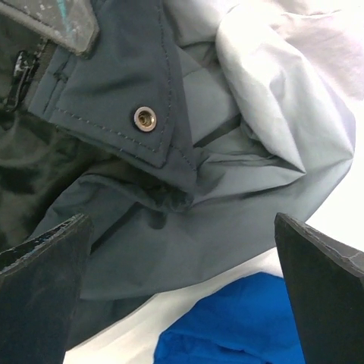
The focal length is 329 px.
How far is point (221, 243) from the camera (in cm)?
24.7
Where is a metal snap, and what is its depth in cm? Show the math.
Position in the image: (145, 117)
Edges: (145, 107), (145, 132)
Apparent span = 132 − 107 = 25 px
Real span ≈ 1.1 cm
Depth = focal length × real span ÷ apparent span = 329 × 1.1 ÷ 25 = 14.5 cm
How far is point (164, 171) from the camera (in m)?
0.163
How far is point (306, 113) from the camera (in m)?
0.253
